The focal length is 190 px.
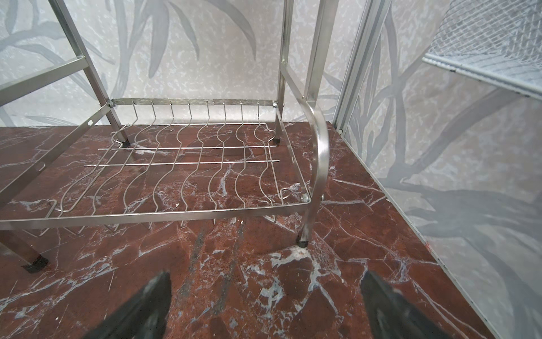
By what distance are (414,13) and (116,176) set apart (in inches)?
22.75

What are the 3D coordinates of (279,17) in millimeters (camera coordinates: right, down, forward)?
(30, -300, 399)

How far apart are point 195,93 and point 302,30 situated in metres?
0.280

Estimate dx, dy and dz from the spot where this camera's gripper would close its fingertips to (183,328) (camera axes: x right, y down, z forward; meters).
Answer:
(-0.079, 0.092, 0.090)

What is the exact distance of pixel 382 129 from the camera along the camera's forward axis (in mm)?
411

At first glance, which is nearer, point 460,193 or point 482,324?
point 482,324

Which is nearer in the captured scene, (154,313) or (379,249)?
(154,313)

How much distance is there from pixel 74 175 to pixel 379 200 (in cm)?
51.8

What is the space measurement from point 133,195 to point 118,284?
0.130 meters

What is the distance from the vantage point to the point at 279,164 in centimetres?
37.1

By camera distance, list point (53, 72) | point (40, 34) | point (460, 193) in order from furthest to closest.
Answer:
1. point (40, 34)
2. point (460, 193)
3. point (53, 72)

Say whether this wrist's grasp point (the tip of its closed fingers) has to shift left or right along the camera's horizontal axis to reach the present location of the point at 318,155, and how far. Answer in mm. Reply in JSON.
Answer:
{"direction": "right", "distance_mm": 50}

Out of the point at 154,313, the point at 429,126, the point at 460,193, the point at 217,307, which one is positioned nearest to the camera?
the point at 154,313

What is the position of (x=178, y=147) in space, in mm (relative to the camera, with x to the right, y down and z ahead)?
(-177, -44, 393)

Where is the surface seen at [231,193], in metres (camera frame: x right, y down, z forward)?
(-0.055, 0.036, 0.313)

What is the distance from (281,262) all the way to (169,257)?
0.137 meters

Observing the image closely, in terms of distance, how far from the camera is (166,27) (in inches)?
15.12

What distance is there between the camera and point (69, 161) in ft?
1.141

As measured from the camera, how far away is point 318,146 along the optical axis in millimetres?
179

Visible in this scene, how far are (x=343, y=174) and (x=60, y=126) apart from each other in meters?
0.623

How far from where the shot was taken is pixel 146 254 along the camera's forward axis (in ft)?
0.767

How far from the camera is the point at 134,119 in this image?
46.9cm

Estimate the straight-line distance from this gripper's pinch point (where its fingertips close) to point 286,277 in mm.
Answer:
147

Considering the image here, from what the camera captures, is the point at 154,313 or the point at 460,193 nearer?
the point at 154,313

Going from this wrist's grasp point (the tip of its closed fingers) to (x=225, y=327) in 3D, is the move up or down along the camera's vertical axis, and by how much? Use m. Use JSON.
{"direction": "down", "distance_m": 0.094}

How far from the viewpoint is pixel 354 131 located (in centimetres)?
50.9

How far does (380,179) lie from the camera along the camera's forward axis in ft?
1.375
